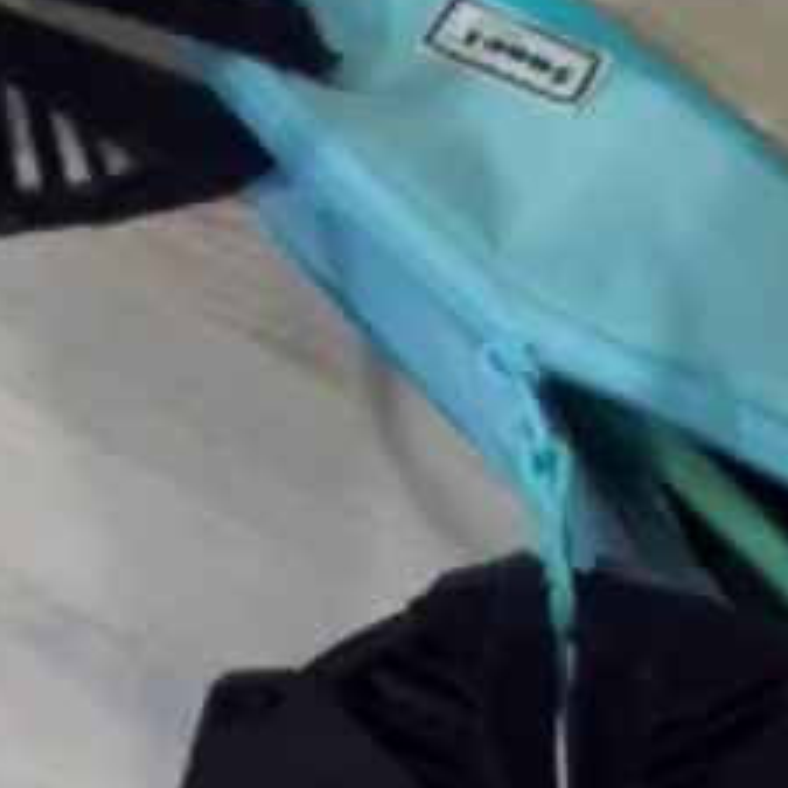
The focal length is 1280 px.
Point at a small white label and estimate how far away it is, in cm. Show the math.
Position in the image: (481, 33)
Edge pixels: (439, 17), (592, 86)
Size in pixels = √((592 − 439)² + (86 − 17)²) = 168 px
Real size ≈ 3.2 cm
Distance = focal length × real size ÷ size in pixels = 1280 × 3.2 ÷ 168 = 24.4 cm
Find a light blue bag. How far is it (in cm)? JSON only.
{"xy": [558, 229], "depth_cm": 22.4}
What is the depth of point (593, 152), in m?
0.235
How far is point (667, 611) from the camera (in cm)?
17.9
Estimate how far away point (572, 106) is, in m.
0.241
